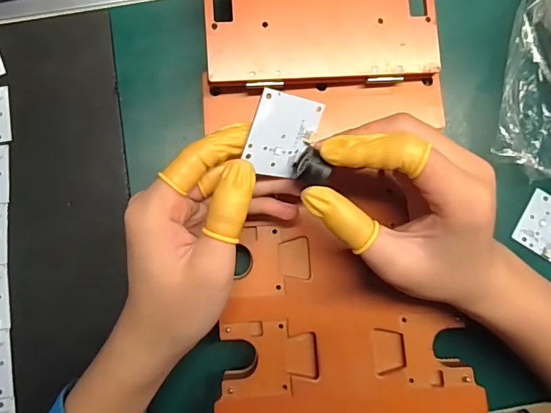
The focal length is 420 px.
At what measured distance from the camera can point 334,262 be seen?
294mm

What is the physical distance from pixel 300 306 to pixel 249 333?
0.038m

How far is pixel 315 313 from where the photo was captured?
0.957 feet

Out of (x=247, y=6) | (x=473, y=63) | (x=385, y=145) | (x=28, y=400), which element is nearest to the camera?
(x=385, y=145)

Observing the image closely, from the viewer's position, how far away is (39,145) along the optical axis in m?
0.307

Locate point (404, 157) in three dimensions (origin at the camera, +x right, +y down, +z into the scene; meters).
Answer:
(0.061, -0.025, 0.206)

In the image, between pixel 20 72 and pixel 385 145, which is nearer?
pixel 385 145

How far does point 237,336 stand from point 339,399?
74 millimetres

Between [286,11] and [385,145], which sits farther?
[286,11]

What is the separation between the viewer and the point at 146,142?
31.7 cm

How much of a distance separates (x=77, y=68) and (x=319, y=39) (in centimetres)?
18.7

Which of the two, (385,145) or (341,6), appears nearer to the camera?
(385,145)

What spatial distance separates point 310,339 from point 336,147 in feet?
0.444

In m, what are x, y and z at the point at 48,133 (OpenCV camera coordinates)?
(-0.175, -0.056, 0.308)

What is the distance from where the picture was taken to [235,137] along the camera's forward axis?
22.3 centimetres

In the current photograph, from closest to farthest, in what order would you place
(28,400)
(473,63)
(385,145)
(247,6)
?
(385,145) < (247,6) < (28,400) < (473,63)

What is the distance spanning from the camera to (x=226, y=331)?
28.5 cm

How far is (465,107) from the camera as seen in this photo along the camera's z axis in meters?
0.344

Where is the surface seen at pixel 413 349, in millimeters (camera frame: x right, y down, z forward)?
(87, 88, 296)

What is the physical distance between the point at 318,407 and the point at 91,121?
0.256m

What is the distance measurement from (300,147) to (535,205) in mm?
208

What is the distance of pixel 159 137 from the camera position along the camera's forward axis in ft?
1.051

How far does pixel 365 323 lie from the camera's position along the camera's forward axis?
0.965ft
